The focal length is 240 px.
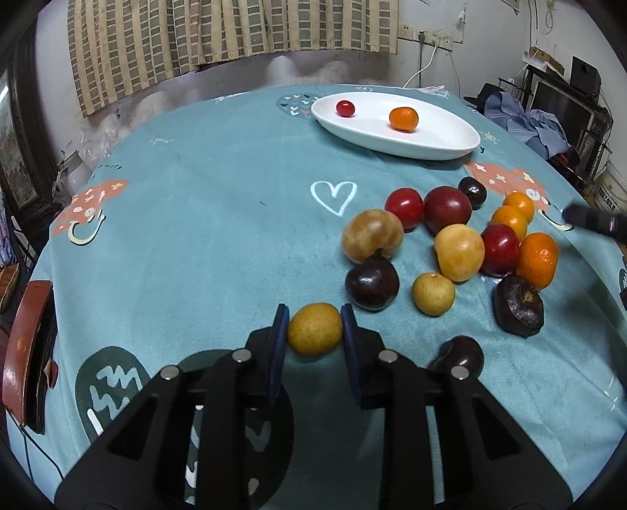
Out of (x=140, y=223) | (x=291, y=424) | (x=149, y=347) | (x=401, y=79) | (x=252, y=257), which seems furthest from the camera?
(x=401, y=79)

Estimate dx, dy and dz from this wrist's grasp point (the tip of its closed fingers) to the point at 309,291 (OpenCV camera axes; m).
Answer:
(-0.002, -0.008, 0.019)

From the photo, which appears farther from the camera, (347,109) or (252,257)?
(347,109)

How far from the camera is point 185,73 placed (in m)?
0.629

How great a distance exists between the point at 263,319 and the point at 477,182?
23.1 cm

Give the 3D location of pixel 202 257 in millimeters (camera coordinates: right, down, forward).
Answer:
(-84, 6, 168)

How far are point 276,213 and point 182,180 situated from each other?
0.133 meters

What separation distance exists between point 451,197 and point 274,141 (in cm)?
22.7

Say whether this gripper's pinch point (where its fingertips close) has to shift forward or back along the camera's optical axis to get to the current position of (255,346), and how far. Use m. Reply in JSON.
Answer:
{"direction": "back", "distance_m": 0.046}

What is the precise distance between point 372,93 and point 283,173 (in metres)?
0.296

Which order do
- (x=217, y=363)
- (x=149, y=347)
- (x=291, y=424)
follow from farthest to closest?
(x=149, y=347)
(x=291, y=424)
(x=217, y=363)

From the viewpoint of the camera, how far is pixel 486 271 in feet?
0.477

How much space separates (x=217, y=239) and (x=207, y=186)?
0.082 m

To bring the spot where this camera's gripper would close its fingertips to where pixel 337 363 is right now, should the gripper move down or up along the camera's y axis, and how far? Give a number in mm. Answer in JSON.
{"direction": "down", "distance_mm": 27}

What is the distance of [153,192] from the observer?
22.5 centimetres

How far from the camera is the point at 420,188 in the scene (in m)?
0.219

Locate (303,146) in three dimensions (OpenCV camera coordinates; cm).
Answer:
(-1.3, -12.5, 27.8)

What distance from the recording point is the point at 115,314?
0.130 meters

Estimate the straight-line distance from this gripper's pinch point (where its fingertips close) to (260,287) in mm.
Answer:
41

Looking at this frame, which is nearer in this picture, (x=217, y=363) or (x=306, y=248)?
(x=217, y=363)

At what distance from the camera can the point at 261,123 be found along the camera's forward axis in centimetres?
33.7

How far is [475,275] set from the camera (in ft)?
0.486

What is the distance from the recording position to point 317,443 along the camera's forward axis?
88 mm

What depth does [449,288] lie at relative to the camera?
12.6 centimetres

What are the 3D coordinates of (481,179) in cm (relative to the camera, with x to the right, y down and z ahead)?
(20.8, -8.6, 23.6)

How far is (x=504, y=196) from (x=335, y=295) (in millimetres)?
241

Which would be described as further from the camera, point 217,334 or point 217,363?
point 217,334
